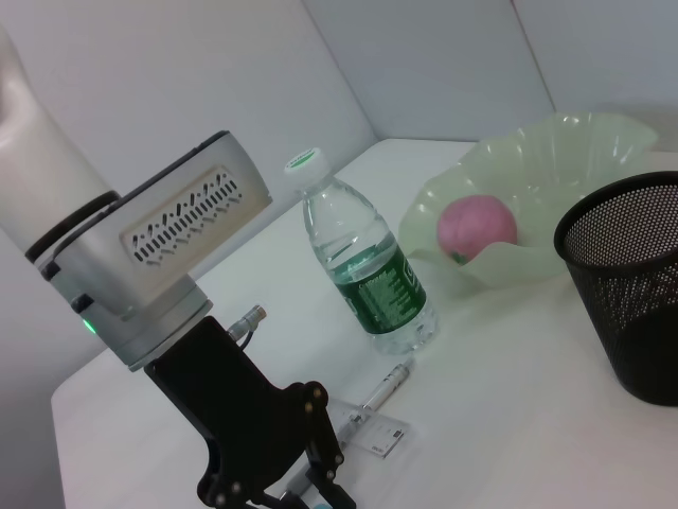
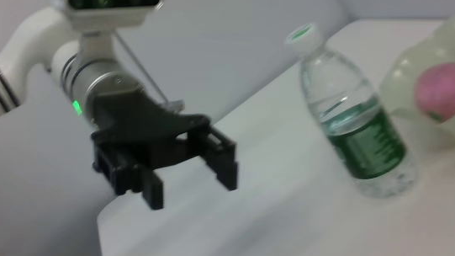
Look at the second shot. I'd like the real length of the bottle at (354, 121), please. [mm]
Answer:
It's about 181mm long.
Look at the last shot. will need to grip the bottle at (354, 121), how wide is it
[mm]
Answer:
Best guess: 57mm.
